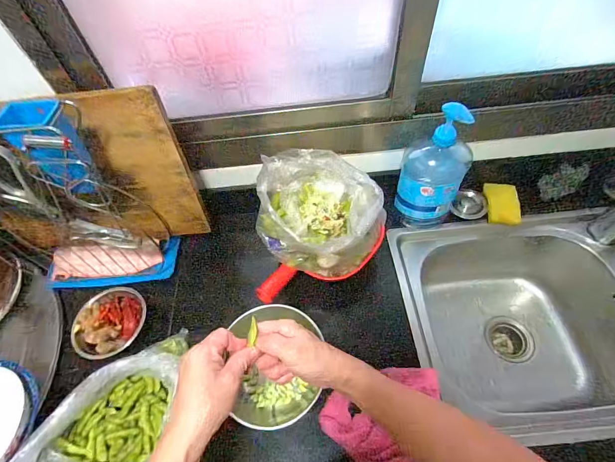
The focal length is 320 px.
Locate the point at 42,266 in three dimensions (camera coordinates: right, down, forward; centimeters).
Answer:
(-54.4, 7.2, 66.3)

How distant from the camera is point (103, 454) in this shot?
49.8cm

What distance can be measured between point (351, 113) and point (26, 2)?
18.93 inches

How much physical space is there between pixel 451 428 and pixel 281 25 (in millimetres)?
576

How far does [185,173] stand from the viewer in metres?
0.568

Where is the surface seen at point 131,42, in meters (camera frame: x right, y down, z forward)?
(-0.261, -0.278, 0.478)

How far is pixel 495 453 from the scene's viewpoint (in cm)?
33.4

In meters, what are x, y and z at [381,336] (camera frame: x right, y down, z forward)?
(0.138, 0.196, 0.604)

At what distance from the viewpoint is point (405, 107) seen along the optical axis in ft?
1.907

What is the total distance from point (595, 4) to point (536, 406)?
82.9cm

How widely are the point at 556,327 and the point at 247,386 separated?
2.328 ft

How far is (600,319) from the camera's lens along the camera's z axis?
675mm

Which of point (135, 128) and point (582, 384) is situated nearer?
point (135, 128)

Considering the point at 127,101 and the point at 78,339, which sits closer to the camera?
the point at 127,101

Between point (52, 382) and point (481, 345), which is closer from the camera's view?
point (52, 382)

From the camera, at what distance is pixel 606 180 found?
692 millimetres

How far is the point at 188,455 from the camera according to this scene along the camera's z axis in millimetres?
301

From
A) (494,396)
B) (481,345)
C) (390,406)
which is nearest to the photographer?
(390,406)

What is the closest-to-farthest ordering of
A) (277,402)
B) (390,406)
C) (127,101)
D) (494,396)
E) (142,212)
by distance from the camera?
(390,406), (127,101), (277,402), (142,212), (494,396)

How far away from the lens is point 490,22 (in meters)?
0.821

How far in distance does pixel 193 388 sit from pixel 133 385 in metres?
0.310

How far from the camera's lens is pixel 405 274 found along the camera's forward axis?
2.199 feet

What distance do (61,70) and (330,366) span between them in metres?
0.565
